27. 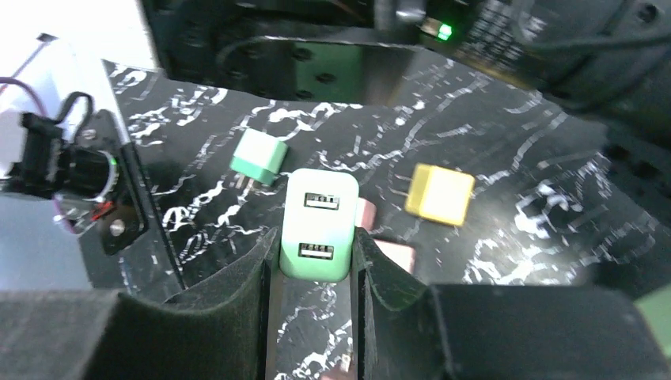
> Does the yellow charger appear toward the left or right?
right
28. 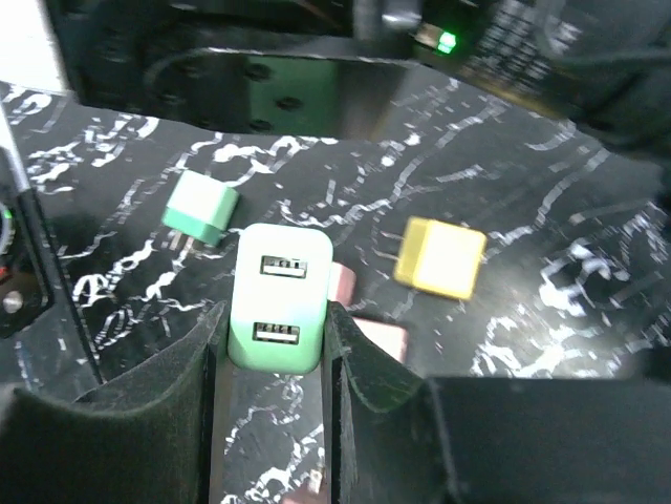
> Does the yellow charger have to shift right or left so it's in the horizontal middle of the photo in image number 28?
left
